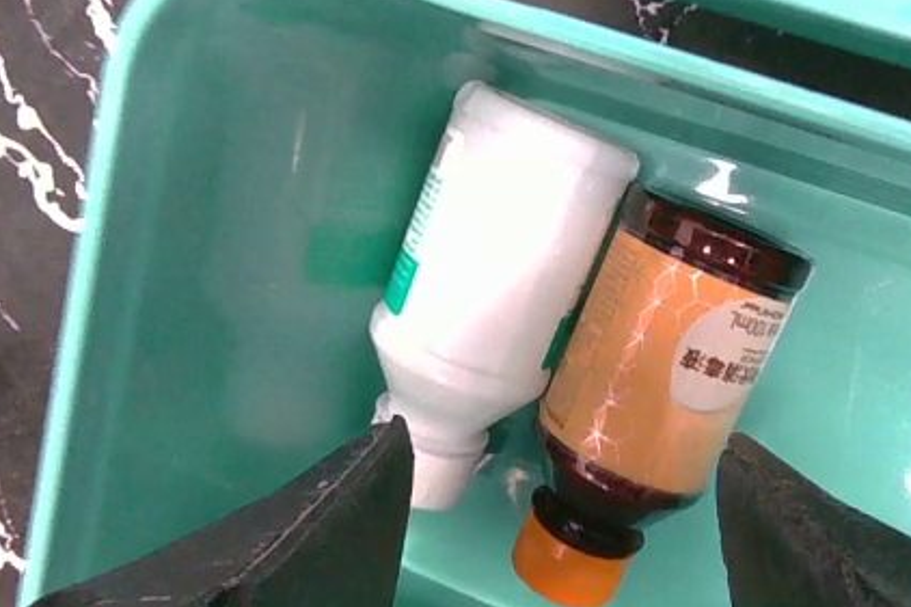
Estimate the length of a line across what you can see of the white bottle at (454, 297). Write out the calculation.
Real size ~ 4.2 cm
Endpoints: (392, 271), (561, 344)
Apparent size = sqrt((561 - 392)**2 + (344 - 271)**2) = 184 px
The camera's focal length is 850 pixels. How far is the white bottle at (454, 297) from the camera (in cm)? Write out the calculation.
Depth = focal length * real size / apparent size = 850 * 4.2 / 184 = 19.4 cm
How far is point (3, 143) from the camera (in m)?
0.262
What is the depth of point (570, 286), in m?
0.190
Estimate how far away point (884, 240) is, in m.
0.204
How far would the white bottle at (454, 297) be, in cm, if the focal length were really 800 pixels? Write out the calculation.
Depth = focal length * real size / apparent size = 800 * 4.2 / 184 = 18.3 cm
